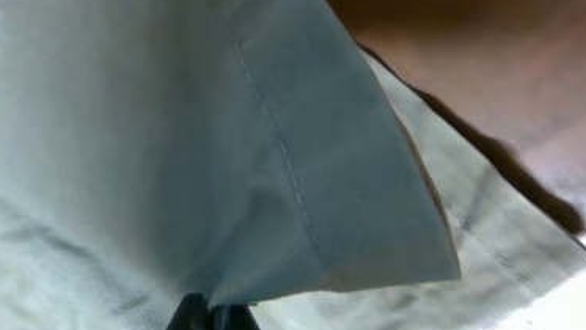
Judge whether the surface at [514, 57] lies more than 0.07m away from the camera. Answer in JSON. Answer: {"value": true}
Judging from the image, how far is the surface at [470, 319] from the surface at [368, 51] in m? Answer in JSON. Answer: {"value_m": 0.093}
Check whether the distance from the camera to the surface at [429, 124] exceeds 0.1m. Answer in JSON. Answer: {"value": true}
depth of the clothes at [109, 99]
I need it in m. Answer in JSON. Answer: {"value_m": 0.176}
